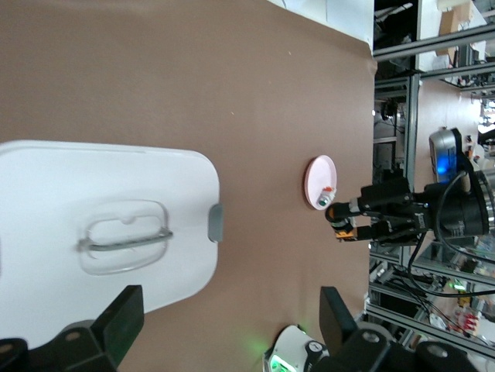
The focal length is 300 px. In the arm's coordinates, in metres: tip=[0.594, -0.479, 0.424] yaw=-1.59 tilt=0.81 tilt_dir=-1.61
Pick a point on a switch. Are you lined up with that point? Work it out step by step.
Switch: pixel (344, 225)
Where the gripper would land if lowered straight down: (75, 228)
Offset right in the picture ~ 0.338 m
Offset up in the picture ~ -0.031 m
Picture right, in the arm's axes = (cos(yaw), sin(yaw)) = (cos(-1.59), sin(-1.59)) = (-0.019, -1.000)
Picture up, in the arm's axes = (-sin(yaw), cos(yaw)) = (1.000, -0.019)
Move = offset right * picture right + offset up * picture up = 0.338 * (-0.019, -1.000) + (-0.031) * (1.000, -0.019) = (-0.037, -0.337) m
Target = tip + move = (0.594, -0.479) + (-0.037, -0.337) = (0.557, -0.816) m
Distance to move = sqrt((-0.037)**2 + (-0.337)**2) = 0.339 m
Lined up (within 0.02 m)? 0.339 >= 0.02, so no
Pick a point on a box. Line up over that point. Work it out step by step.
Box: pixel (101, 225)
Where the gripper would land if lowered straight down: (75, 228)
Offset right in the picture ~ 0.030 m
Offset up in the picture ~ -0.001 m
Picture right, in the arm's axes = (cos(yaw), sin(yaw)) = (cos(-1.59), sin(-1.59)) = (-0.019, -1.000)
Picture up, in the arm's axes = (-sin(yaw), cos(yaw)) = (1.000, -0.019)
Move = offset right * picture right + offset up * picture up = 0.030 * (-0.019, -1.000) + (-0.001) * (1.000, -0.019) = (-0.002, -0.030) m
Target = tip + move = (0.594, -0.479) + (-0.002, -0.030) = (0.592, -0.509) m
Distance to move = sqrt((-0.002)**2 + (-0.030)**2) = 0.030 m
Lined up already (within 0.02 m)? 0.030 >= 0.02, so no
